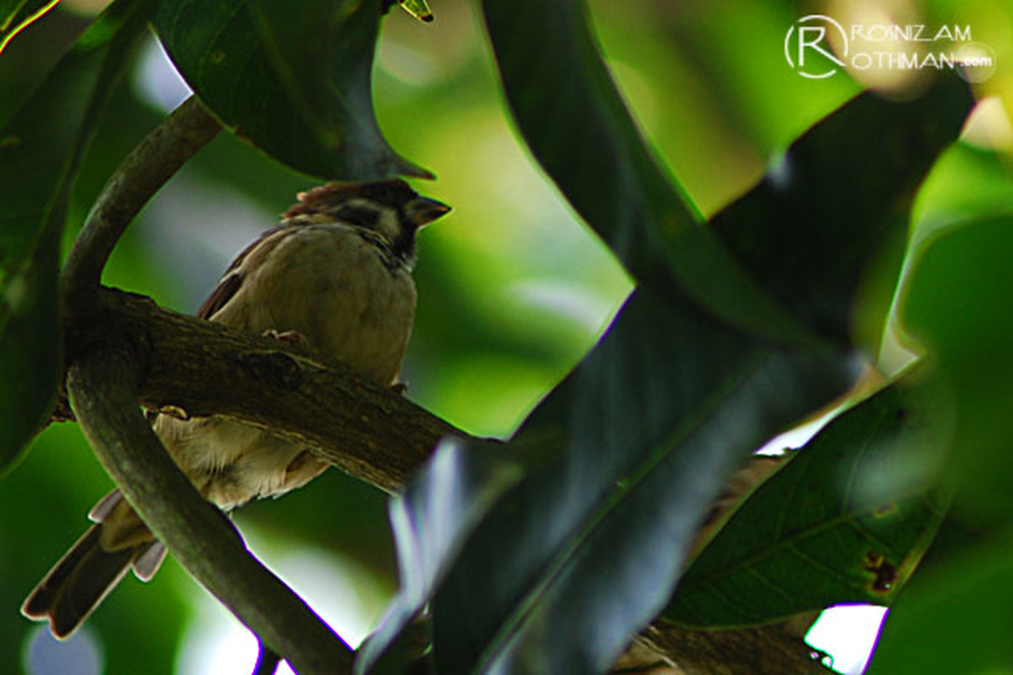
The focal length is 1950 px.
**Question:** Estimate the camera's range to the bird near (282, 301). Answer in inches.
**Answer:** 17.3 in

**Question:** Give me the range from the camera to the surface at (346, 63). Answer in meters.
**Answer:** 0.235 m

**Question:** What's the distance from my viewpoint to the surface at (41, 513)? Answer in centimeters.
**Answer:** 54.5 cm

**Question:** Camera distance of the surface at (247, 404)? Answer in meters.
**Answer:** 0.294 m

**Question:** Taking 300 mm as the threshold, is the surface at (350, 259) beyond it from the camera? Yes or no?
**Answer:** Yes

